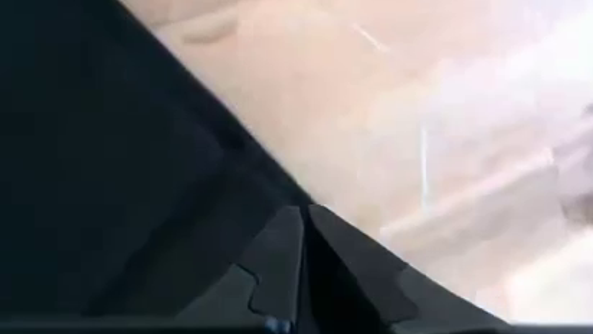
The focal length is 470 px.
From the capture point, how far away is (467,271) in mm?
196

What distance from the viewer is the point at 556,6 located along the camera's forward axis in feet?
0.59

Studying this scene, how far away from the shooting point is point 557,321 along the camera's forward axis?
217mm

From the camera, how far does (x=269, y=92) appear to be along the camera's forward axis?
14.9 cm

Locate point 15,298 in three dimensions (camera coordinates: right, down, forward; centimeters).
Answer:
(-8.8, 4.2, 13.9)

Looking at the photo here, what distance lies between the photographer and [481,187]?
187 mm

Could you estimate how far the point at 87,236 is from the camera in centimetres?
14.2

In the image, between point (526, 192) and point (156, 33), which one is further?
point (526, 192)

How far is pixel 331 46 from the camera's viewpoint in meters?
0.15

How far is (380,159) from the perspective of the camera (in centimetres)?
16.9

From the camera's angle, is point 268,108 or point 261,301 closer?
point 261,301

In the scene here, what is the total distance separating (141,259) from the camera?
0.15 m

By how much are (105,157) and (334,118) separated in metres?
0.07

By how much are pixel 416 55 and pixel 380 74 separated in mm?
15

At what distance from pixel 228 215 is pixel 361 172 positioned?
0.162 ft

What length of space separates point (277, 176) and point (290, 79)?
3.2 cm

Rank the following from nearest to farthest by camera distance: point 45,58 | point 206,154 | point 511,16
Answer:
1. point 45,58
2. point 206,154
3. point 511,16

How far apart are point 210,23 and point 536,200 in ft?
0.48

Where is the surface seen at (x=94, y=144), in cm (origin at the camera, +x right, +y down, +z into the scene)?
(-6.2, -0.7, 13.6)

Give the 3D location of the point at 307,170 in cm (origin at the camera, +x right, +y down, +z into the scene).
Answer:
(0.3, 0.1, 16.0)

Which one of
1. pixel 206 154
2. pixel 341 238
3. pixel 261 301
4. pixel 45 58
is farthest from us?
pixel 206 154

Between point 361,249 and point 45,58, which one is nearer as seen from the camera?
point 361,249

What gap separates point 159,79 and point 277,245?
80 millimetres
